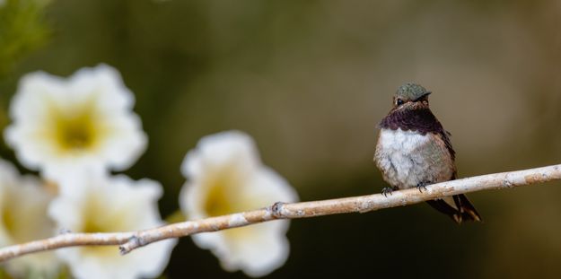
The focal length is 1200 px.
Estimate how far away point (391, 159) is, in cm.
40.3
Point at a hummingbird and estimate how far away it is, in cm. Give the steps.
Position in the image: (419, 151)
Edge pixels: (394, 95), (457, 222)
Span in the image = sqrt((457 - 394)^2 + (222 - 95)^2) = 142 px
Actual span ≈ 4.7 cm
Depth = focal length * actual span / span in the image = 1200 * 4.7 / 142 = 39.7 cm
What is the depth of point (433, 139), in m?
0.39
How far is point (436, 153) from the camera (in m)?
0.40
